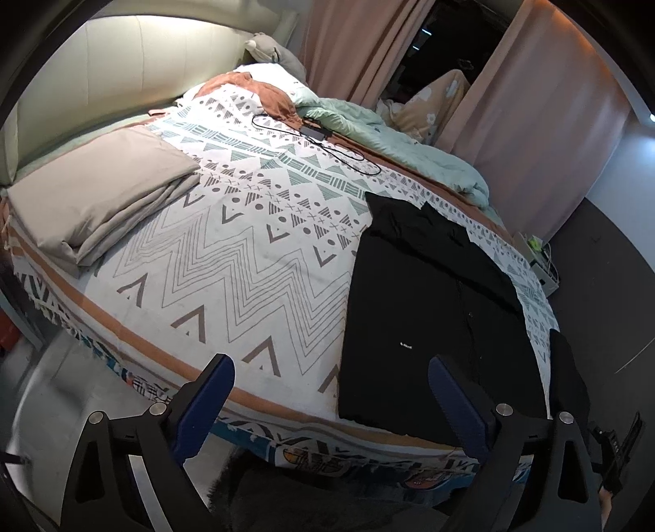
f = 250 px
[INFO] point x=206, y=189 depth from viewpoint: 37.7 cm.
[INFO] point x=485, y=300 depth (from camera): 51.5 cm.
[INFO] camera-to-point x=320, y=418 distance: 22.3 cm.
